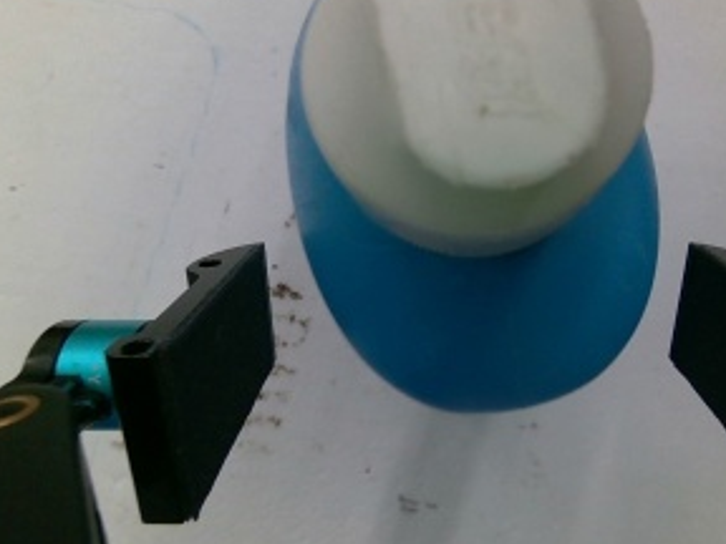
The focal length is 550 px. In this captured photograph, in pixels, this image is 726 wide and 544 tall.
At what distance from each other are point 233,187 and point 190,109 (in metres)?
0.045

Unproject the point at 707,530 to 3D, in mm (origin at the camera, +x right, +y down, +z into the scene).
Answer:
(136, 102, 202)

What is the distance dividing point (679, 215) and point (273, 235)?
0.178m

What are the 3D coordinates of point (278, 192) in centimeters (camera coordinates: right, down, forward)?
(-3.7, -3.6, 25.3)

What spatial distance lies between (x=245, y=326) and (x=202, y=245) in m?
0.166

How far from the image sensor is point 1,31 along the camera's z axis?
0.291 m

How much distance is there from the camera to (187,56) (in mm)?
272

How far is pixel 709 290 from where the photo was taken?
0.298 ft

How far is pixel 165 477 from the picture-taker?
3.03 inches

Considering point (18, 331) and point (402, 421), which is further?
point (18, 331)

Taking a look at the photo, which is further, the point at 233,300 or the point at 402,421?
the point at 402,421

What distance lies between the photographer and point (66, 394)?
0.231 feet

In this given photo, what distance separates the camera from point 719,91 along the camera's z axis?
0.740 feet

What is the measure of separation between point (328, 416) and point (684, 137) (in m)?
0.197

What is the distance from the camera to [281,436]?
236 millimetres

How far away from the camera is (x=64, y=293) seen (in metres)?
0.263

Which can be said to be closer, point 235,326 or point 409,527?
point 235,326
